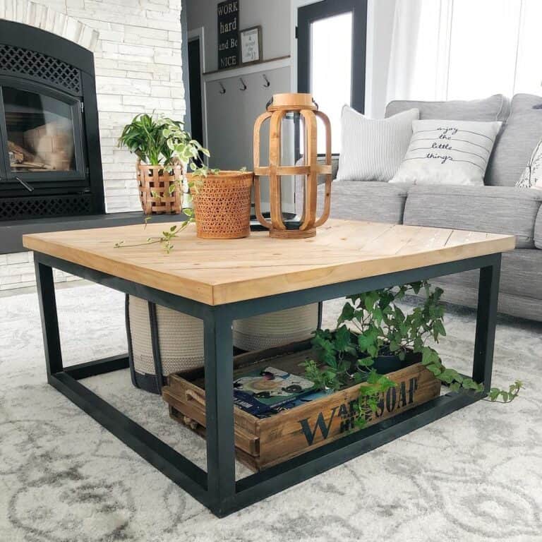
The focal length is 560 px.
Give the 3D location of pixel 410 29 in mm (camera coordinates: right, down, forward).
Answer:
(925, -1605, 3689)

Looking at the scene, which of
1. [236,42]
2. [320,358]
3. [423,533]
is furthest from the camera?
[236,42]

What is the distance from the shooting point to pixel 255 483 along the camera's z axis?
3.21 ft

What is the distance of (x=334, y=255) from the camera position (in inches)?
42.1

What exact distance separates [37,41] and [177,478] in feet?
8.86

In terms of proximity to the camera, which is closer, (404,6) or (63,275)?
(63,275)

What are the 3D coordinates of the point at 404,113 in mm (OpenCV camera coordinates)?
(696, -821, 2893)

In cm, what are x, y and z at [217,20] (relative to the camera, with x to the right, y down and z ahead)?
(-52, -243, 538)

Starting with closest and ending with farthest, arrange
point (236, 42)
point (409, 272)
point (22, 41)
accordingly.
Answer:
point (409, 272) < point (22, 41) < point (236, 42)

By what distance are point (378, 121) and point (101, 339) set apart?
1798 millimetres

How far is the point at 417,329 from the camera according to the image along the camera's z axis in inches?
53.9

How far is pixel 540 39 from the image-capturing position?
312 cm

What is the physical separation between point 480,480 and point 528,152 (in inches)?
74.0

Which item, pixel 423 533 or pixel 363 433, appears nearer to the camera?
pixel 423 533

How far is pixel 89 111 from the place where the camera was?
10.4 feet

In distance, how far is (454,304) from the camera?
7.69 feet

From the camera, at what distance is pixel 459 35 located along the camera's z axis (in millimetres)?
3516

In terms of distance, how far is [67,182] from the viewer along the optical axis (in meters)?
3.17

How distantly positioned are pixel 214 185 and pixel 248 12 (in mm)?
4389

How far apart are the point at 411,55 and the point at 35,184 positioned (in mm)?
2510

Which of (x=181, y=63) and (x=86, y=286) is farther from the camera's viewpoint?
(x=181, y=63)

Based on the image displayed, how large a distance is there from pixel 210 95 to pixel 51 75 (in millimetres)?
2763

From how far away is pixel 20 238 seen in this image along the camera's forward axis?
280 cm
